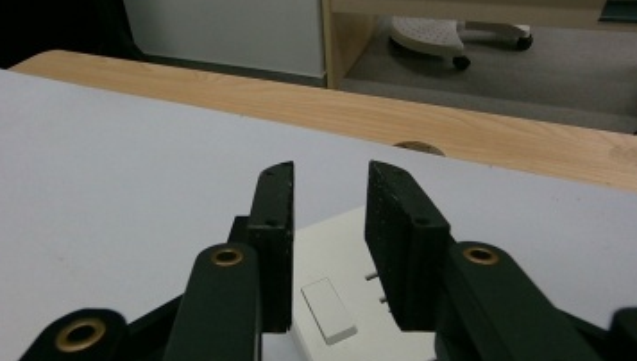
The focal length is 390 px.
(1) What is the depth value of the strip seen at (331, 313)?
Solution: 6.7 inches
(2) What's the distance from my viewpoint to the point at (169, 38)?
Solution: 62.3 inches
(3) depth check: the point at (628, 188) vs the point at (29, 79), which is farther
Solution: the point at (29, 79)
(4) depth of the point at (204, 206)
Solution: 10.1 inches
